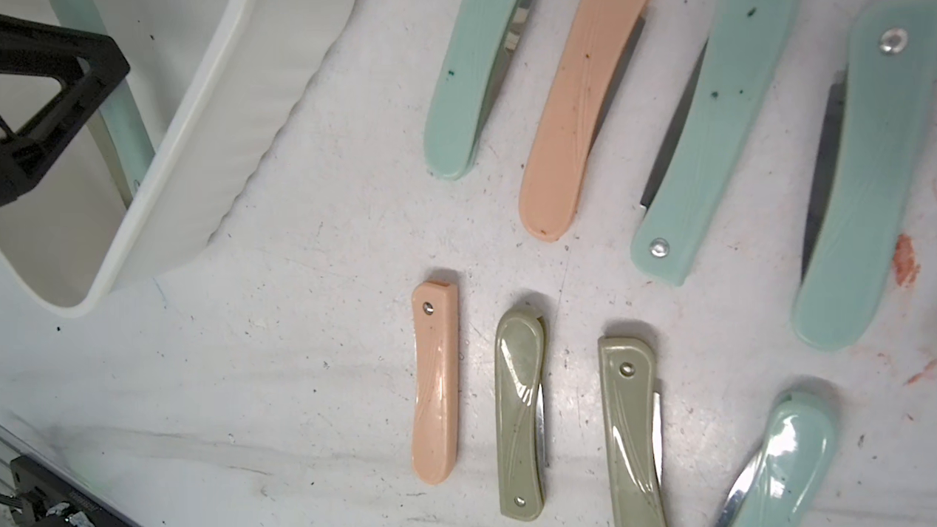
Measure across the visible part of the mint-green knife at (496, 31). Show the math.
True size ≈ 2.4 cm
Edge pixels: (457, 19), (519, 38)
Size in pixels = √((519 - 457)² + (38 - 19)²) = 65 px
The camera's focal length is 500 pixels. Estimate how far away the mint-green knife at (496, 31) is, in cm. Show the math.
Depth = focal length · true size / size in pixels = 500 · 2.4 / 65 = 18.5 cm
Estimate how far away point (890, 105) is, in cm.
13.9
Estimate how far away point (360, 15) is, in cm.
20.6
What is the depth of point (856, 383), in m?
0.170
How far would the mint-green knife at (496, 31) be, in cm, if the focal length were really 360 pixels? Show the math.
Depth = focal length · true size / size in pixels = 360 · 2.4 / 65 = 13.3 cm
